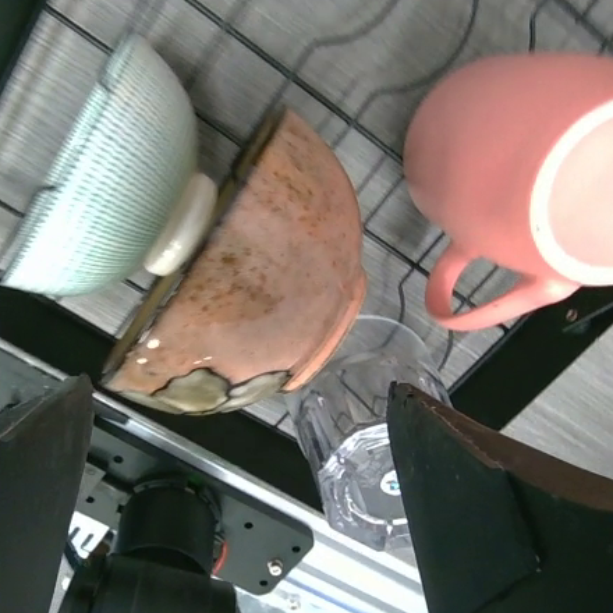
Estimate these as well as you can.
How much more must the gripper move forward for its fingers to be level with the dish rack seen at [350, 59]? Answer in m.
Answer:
Approx. 0.178 m.
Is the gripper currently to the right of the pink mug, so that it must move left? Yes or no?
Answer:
No.
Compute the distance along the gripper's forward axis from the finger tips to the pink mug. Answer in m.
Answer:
Approx. 0.059 m.
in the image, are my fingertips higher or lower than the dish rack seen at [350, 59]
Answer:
Lower.
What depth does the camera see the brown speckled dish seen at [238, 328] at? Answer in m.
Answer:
Approx. 0.173 m.
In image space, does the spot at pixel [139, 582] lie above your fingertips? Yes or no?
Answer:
No.
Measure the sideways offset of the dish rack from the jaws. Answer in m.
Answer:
Right by 0.050 m.
